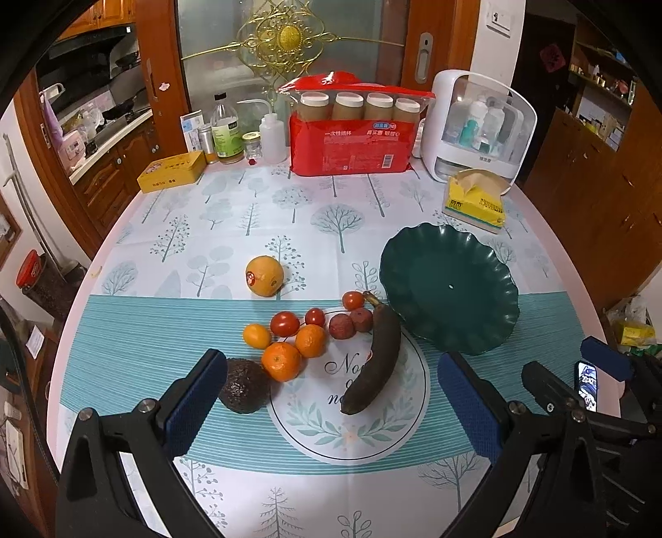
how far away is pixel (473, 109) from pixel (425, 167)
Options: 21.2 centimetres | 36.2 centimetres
21.2 centimetres

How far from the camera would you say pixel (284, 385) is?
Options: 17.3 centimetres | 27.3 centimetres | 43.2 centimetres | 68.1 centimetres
27.3 centimetres

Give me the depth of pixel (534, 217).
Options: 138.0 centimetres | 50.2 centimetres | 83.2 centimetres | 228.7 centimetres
50.2 centimetres

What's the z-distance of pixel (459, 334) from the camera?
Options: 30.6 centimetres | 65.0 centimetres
30.6 centimetres

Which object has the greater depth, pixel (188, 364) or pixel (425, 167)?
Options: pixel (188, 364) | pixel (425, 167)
pixel (425, 167)

